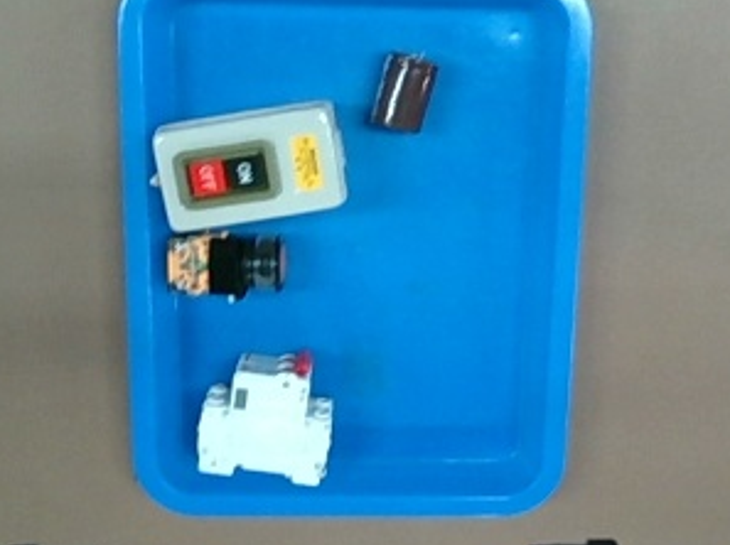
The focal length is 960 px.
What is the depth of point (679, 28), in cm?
55.8
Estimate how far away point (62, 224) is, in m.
0.57
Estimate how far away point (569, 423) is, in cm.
59.1
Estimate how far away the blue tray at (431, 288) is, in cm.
55.9
